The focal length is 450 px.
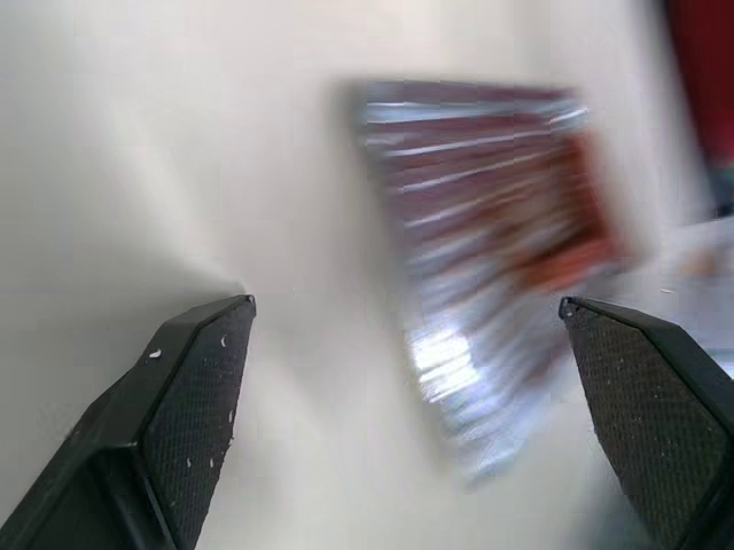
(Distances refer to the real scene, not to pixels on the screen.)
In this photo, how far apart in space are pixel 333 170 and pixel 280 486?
0.274 feet

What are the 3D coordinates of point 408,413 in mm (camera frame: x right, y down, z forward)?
(13, 44, 143)

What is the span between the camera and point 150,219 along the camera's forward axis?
0.091 metres

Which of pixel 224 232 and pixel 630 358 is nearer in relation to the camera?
pixel 630 358

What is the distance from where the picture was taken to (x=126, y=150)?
0.089 metres

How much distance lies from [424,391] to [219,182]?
0.304 feet

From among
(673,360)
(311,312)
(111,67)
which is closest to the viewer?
(673,360)

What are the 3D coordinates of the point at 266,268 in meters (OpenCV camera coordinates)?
(-0.024, -0.002, 0.110)

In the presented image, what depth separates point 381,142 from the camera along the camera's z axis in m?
0.144

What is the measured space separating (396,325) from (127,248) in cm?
8.1

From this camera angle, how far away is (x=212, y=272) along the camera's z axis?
9.9 centimetres

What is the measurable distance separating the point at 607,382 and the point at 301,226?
0.259ft

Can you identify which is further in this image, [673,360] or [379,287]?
[379,287]

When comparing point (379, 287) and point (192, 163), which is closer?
point (192, 163)

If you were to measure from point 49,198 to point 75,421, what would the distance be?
0.129ft

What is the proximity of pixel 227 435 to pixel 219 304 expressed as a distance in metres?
0.026

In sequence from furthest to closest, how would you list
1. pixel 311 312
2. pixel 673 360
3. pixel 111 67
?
pixel 311 312, pixel 111 67, pixel 673 360

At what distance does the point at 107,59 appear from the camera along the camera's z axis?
89mm

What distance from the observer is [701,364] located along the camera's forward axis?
0.066 meters

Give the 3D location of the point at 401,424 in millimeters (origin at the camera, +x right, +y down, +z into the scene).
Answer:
(11, 46, 140)

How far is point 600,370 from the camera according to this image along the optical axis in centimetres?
8.6

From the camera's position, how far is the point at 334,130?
13.1 centimetres

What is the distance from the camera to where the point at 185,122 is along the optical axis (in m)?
0.099
